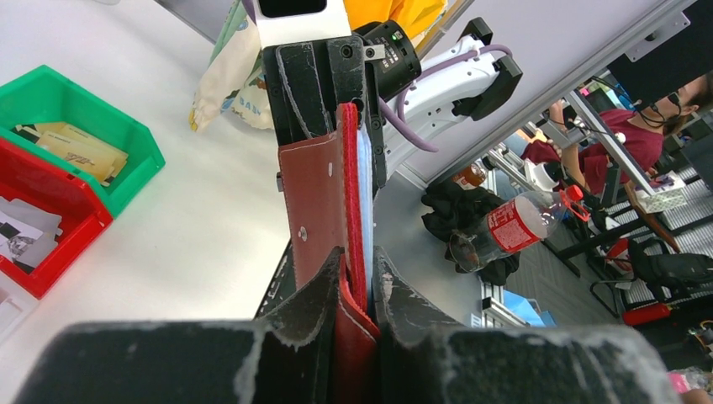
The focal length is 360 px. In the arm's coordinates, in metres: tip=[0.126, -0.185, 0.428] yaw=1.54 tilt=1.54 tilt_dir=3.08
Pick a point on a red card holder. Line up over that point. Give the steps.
Red card holder: pixel (316, 198)
Spot straight below the gripper: (157, 396)
Error right in the image: about -0.017 m, after correcting for the viewing angle (in raw pixels, the point is right of the landing spot)
Error up in the image: about 0.023 m
Image right, in the arm's axes = (cos(yaw), sin(yaw)) = (cos(1.54), sin(1.54)) = (0.031, 1.000)
Image up, in the arm's axes = (-sin(yaw), cos(yaw)) = (-1.000, 0.031)
Move = error right * image right + error up * image up = -0.017 * (0.031, 1.000) + 0.023 * (-1.000, 0.031) = (-0.024, -0.016) m
Goal = tip + move = (0.126, -0.185) + (-0.024, -0.016) = (0.102, -0.201) m
Distance to move = sqrt((-0.024)^2 + (-0.016)^2) = 0.029 m
Already lined up (within 0.02 m)? 0.029 >= 0.02, so no
